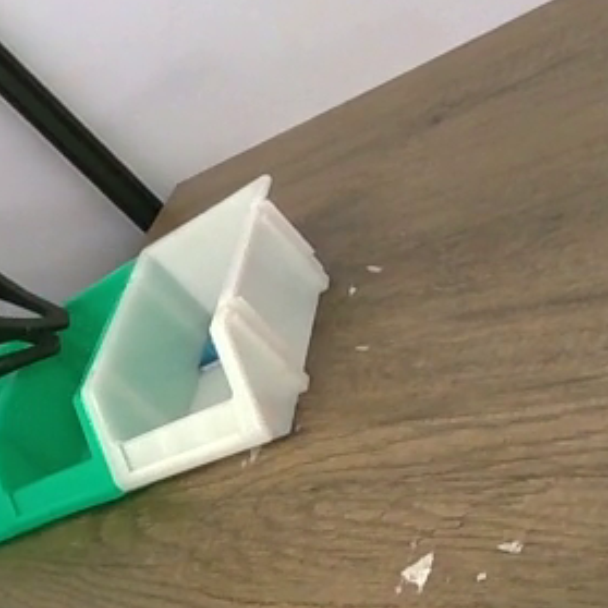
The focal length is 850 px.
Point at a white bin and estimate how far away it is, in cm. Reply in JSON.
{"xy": [236, 280], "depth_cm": 48.1}
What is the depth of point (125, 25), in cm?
78.1
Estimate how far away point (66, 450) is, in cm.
65.5
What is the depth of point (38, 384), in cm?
65.8
